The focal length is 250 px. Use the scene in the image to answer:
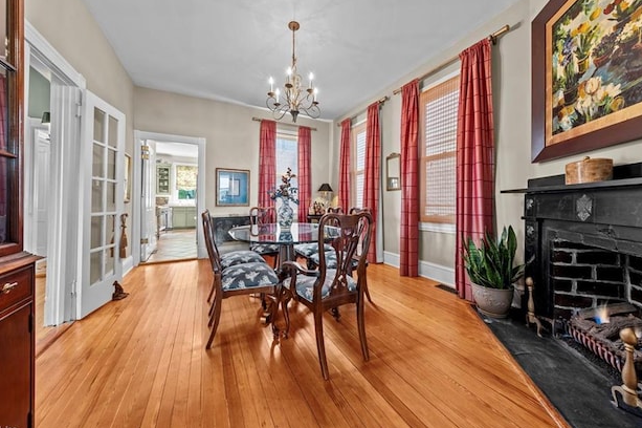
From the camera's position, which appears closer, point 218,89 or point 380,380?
point 380,380

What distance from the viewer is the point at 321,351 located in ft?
4.84

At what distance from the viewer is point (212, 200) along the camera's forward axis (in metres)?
4.62

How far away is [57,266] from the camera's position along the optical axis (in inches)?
81.4

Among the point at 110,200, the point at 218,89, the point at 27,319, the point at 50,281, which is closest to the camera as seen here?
the point at 27,319

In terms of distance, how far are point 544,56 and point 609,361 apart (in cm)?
223

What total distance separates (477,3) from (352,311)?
10.5 ft

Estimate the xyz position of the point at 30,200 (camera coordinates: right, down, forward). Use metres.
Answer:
(-4.09, -0.19, 3.43)

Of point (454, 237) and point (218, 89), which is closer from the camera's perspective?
point (454, 237)

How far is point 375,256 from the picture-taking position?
4241 mm

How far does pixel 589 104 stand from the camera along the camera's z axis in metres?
1.67

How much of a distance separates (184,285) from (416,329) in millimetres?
2668

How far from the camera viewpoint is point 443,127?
321 cm

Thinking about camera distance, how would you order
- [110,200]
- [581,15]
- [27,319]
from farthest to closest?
1. [110,200]
2. [581,15]
3. [27,319]

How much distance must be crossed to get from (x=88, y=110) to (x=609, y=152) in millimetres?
3980

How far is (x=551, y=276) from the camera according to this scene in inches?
75.5

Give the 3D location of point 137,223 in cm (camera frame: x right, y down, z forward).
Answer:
(-300, 16, 400)

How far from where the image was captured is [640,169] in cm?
135

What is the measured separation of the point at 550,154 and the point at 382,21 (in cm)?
204

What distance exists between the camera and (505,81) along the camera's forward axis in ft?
8.29

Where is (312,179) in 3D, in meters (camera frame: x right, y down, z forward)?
(-0.19, -0.77, 5.55)

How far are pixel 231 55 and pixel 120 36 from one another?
1.22m

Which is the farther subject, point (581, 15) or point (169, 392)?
point (581, 15)
